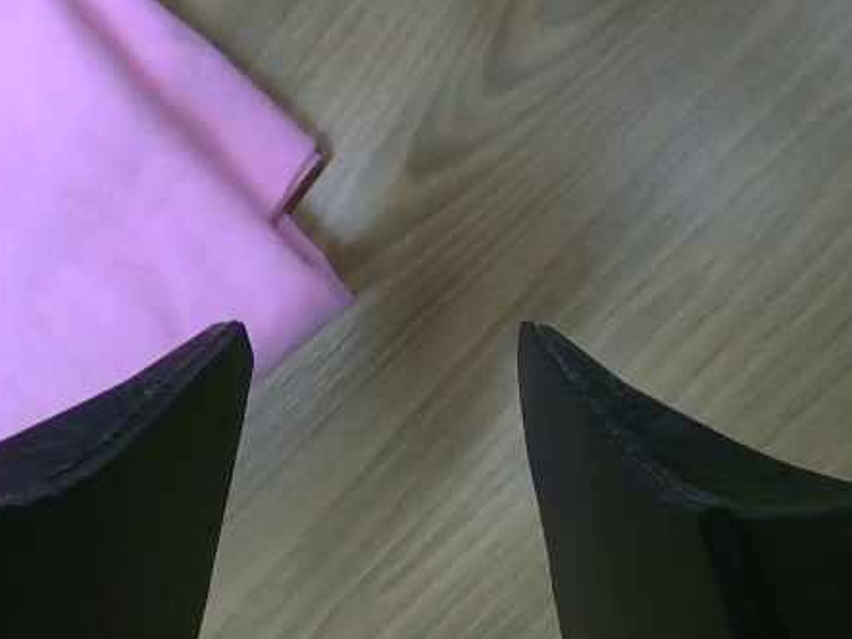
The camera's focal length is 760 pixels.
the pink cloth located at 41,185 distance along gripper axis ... 5 centimeters.
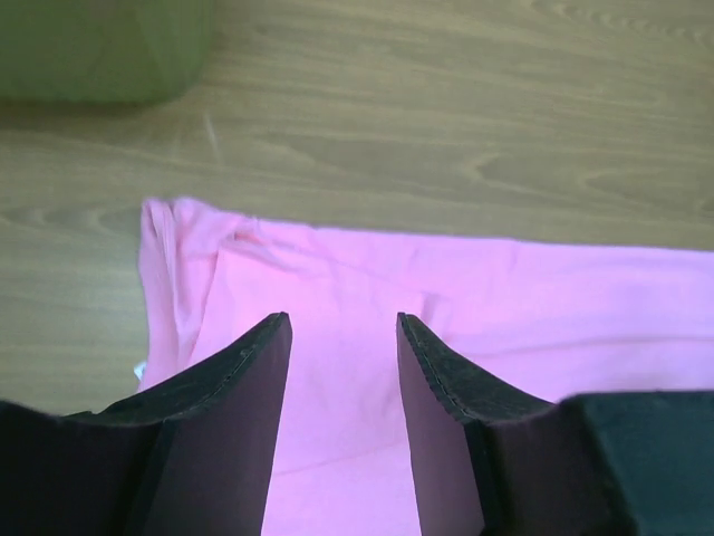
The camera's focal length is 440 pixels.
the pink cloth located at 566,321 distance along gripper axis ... 12 centimeters.
